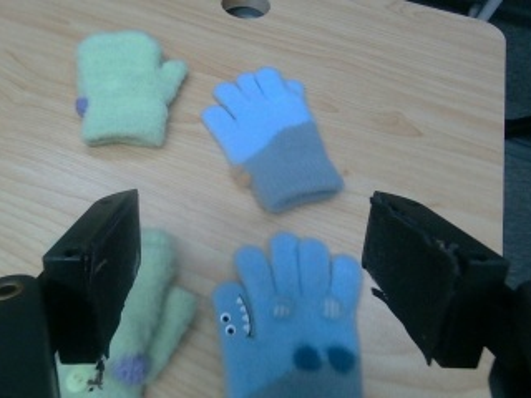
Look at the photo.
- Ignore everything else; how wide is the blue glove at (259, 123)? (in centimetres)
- 6.8 cm
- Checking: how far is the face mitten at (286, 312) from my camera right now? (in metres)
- 0.197 m
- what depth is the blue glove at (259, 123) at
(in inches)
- 10.5 in
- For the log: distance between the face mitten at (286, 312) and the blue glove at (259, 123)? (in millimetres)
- 137 mm
